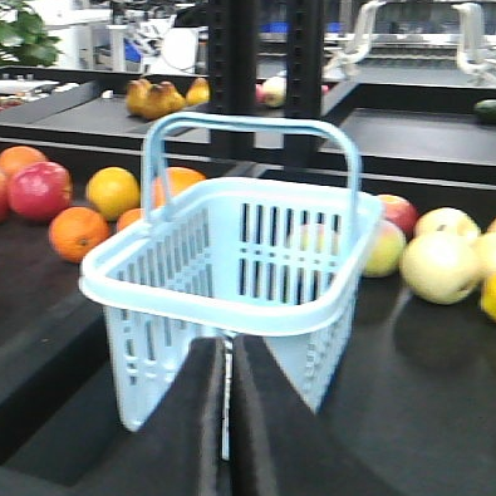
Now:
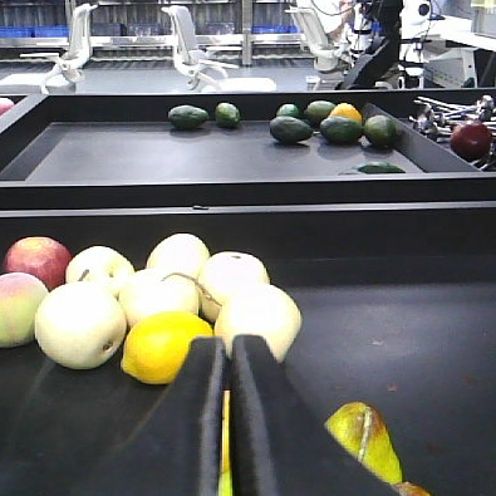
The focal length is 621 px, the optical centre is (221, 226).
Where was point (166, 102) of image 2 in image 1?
[474, 95]
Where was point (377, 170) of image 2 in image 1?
out of view
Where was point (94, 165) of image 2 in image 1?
[406, 146]
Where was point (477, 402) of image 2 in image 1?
out of view
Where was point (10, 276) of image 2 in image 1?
hidden
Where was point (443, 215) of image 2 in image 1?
out of view
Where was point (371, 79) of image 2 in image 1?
out of view
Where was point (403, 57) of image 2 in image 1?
out of view
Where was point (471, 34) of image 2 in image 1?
out of view
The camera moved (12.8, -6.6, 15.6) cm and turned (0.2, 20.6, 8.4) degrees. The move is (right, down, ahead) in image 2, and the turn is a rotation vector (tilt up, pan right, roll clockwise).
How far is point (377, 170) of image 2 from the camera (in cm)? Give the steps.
Same point in image 1: out of view, so can't triangulate
Depth ≈ 105.0 cm
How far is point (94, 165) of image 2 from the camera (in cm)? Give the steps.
Same point in image 1: (406, 146)
Lens distortion: small
Corrected for the turn = (406, 146) rotated by (-0.2, -20.6, -8.4) degrees = (165, 142)
Parallax in x = 165 - 94 = 71 px
Pixels from centre = 165 - 221 = -56 px
Depth = (focal length * move right - pixels from centre * move ahead) / parallax = (621 * 12.8 - (-56) * 15.6) / 71 = (7948.8 - (-873.6)) / 71 = 8822.4 / 71 = 124.3 cm
